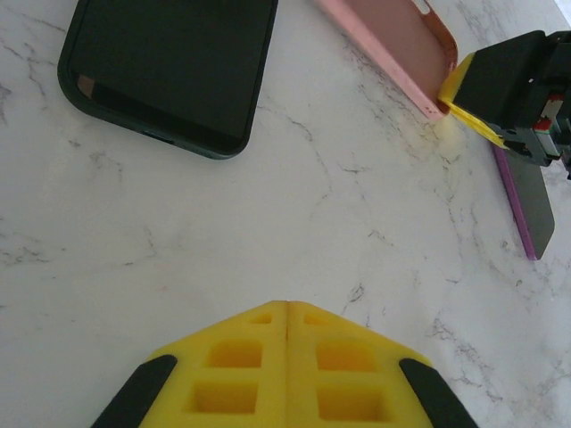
* **the pink case seen at (401, 45) depth estimate:** 244 mm.
* **the pink case seen at (401, 45) to the spot at (120, 89) dist:** 199 mm.
* **the spot at (64, 105) observed depth:** 121 mm.
* **camera-to-spot at (14, 111) distance:** 113 mm.
